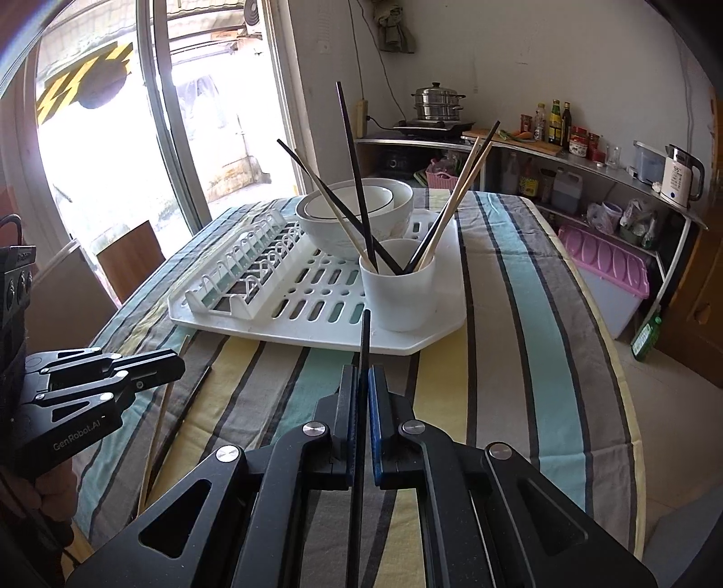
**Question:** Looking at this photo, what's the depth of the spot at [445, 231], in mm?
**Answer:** 379 mm

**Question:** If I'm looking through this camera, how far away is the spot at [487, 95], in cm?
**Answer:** 112.2 cm

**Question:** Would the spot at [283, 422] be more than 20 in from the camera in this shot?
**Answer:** no

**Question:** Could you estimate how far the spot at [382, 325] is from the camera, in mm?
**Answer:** 256 mm

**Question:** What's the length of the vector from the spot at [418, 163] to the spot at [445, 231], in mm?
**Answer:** 1245 mm

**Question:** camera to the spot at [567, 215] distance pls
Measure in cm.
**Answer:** 107.9 cm

